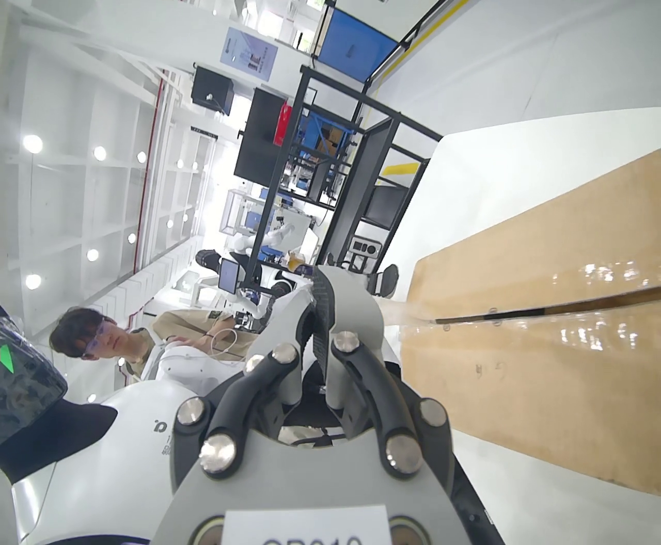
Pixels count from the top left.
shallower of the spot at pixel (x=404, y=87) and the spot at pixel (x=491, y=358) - the spot at pixel (x=491, y=358)
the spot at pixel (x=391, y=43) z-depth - 9.0 feet
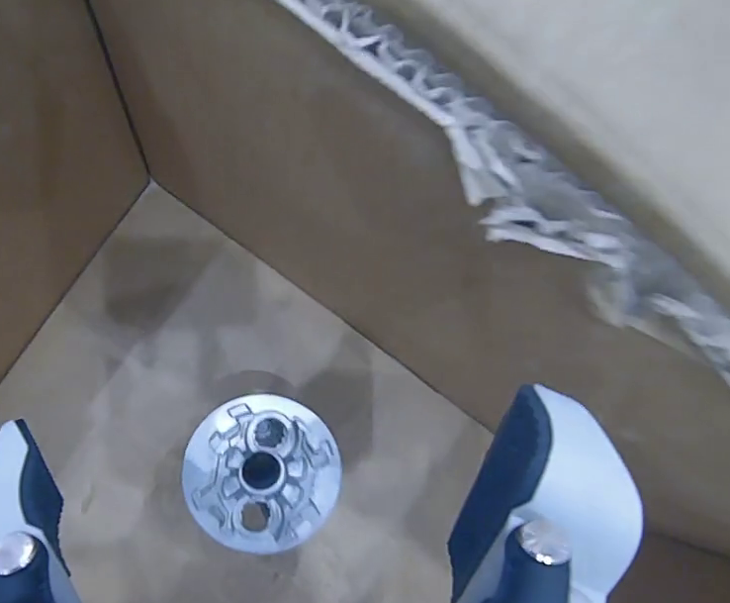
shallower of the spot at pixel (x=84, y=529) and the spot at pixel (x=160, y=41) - the spot at pixel (x=160, y=41)
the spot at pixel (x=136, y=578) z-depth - 0.6 feet
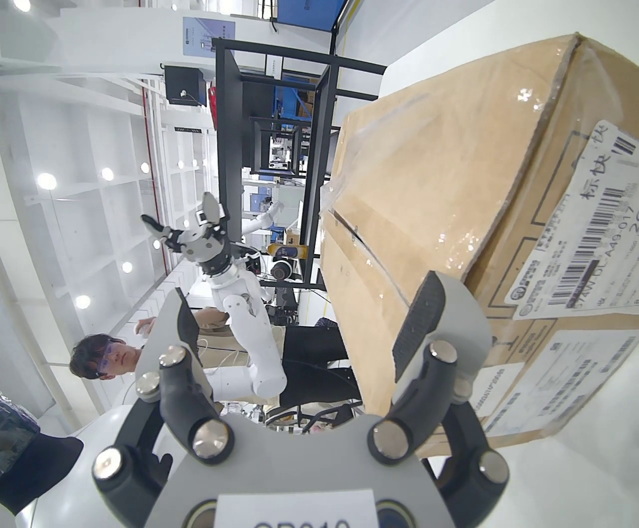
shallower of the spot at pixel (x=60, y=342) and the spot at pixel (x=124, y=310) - the spot at pixel (x=60, y=342)
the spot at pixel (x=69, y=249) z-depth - 10.7 feet
